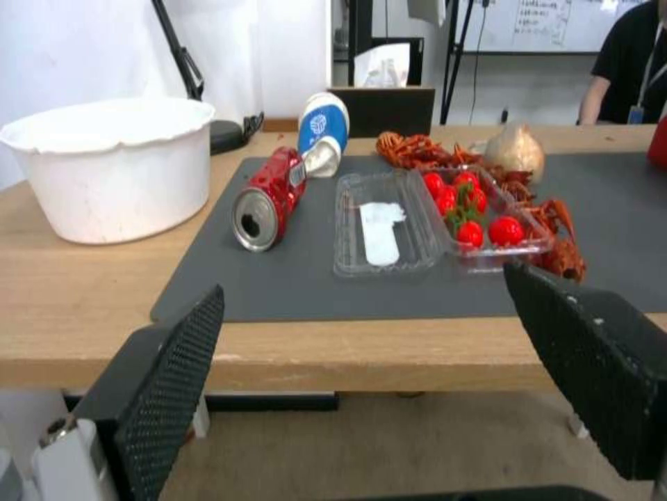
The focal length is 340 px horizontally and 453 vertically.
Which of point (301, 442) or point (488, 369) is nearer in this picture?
point (488, 369)

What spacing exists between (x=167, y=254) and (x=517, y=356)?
1.138 feet

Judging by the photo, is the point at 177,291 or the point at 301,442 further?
the point at 301,442

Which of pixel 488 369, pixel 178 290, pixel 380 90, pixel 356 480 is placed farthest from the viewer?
pixel 356 480

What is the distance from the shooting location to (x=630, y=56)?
1661 mm

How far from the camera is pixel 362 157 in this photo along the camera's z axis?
62.3 cm

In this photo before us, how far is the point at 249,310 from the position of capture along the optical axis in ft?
0.97

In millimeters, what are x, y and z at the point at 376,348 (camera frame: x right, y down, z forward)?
(34, 54, 258)

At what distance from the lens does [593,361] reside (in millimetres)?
78

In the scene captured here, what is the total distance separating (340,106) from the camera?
1.918 feet

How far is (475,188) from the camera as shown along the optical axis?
1.367ft

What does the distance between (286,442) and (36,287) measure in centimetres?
90.3

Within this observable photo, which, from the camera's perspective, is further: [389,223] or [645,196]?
[645,196]

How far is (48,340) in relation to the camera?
10.73 inches

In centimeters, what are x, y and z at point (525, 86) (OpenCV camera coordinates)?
(160.5, -104.0, 278.2)

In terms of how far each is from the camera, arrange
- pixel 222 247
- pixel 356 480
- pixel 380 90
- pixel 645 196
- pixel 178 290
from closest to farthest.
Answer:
pixel 178 290, pixel 222 247, pixel 645 196, pixel 380 90, pixel 356 480

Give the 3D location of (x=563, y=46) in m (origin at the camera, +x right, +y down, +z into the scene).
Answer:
(1.718, -1.150, 2.482)

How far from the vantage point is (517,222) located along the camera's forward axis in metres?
0.34

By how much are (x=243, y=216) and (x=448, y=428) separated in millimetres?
1029

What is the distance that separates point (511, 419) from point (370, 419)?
0.48 m

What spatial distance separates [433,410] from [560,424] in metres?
0.43

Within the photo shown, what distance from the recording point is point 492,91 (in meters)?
2.79

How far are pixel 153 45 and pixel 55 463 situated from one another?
906 mm
